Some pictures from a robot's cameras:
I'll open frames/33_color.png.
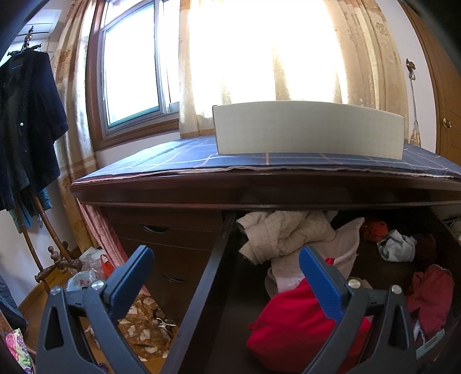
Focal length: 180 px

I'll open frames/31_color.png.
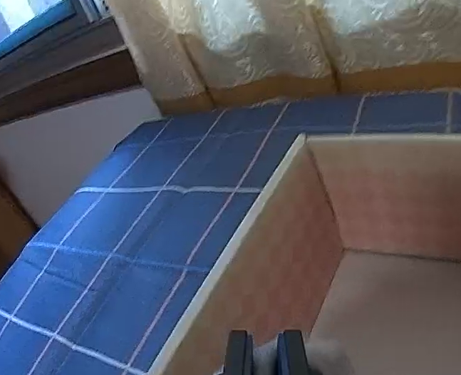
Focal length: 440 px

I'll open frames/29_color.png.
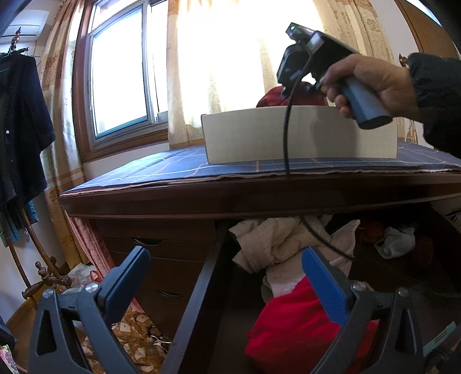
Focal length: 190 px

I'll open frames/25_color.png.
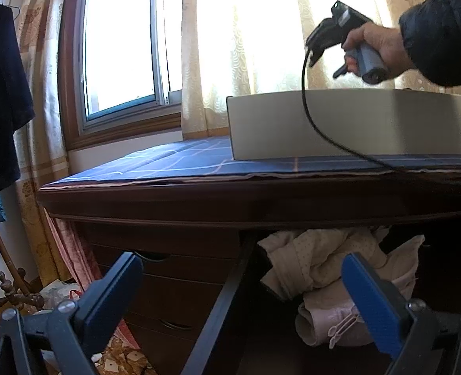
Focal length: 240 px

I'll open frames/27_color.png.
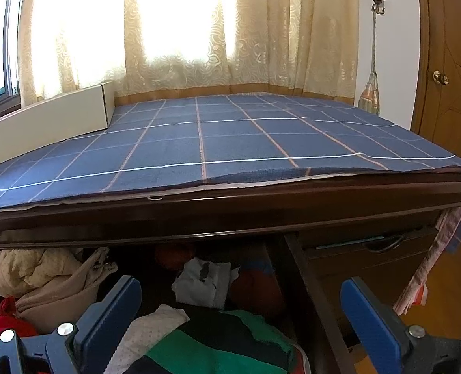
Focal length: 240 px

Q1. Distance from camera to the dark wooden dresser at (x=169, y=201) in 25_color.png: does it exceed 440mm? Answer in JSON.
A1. {"answer": false}

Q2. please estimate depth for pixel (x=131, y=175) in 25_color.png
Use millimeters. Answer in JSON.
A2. {"answer_mm": 300}

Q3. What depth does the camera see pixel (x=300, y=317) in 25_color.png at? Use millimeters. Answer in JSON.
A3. {"answer_mm": 203}

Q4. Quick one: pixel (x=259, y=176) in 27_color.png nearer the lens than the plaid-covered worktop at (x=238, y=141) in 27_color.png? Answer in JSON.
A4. {"answer": true}

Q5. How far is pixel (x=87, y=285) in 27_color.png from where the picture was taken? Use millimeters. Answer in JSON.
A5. {"answer_mm": 233}

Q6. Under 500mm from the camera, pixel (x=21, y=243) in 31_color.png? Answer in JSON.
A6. {"answer": false}

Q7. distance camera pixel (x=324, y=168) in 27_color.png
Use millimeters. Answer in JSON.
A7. {"answer_mm": 214}

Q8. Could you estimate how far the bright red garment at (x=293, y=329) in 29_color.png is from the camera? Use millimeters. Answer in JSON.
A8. {"answer_mm": 99}

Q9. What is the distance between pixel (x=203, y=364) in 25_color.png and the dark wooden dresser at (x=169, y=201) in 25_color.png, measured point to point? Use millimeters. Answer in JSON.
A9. {"answer_mm": 175}

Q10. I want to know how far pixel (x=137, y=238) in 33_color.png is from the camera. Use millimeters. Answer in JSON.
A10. {"answer_mm": 378}

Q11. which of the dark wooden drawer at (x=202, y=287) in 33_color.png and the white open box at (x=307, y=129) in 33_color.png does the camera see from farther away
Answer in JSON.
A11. {"answer": "white open box"}

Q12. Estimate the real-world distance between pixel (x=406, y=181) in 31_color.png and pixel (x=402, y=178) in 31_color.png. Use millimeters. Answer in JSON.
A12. {"answer_mm": 3}

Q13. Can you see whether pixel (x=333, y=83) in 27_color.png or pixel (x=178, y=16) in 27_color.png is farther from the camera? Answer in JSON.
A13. {"answer": "pixel (x=333, y=83) in 27_color.png"}

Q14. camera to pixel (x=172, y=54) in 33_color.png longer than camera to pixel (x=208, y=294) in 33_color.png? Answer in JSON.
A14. {"answer": true}

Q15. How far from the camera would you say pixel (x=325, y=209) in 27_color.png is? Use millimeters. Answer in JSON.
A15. {"answer_mm": 225}

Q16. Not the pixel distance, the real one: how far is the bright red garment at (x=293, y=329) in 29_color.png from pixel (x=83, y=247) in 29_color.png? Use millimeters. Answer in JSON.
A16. {"answer_mm": 552}

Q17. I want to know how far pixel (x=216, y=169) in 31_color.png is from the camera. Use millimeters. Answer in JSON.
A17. {"answer_mm": 433}

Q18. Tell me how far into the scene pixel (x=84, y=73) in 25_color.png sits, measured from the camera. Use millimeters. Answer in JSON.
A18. {"answer_mm": 1047}

